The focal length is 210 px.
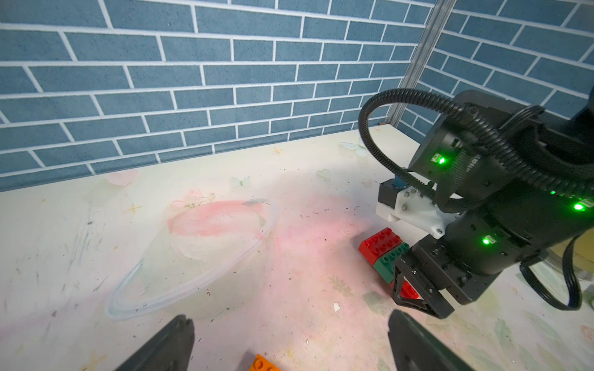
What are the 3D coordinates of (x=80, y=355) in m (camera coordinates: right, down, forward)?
(-0.226, 0.158, 0.223)

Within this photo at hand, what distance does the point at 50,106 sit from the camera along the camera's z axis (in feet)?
1.099

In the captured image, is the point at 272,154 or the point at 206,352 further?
the point at 272,154

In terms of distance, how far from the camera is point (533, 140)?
0.123 m

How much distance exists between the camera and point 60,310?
0.248 m

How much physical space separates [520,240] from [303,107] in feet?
1.620

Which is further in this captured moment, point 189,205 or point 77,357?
point 189,205

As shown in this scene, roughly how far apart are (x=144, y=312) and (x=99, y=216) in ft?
0.618

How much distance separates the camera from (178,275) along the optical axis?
292 millimetres

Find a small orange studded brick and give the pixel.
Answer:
(261,364)

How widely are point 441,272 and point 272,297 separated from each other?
200 mm

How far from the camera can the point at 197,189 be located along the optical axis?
40.2cm

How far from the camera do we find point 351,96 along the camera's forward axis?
0.605 m

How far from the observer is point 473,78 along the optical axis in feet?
1.772

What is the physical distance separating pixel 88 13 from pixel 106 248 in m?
0.314

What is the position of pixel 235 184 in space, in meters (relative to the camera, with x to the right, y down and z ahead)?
(-0.112, -0.027, 0.424)

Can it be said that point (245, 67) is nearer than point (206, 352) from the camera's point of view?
No

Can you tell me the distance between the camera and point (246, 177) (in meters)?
0.442
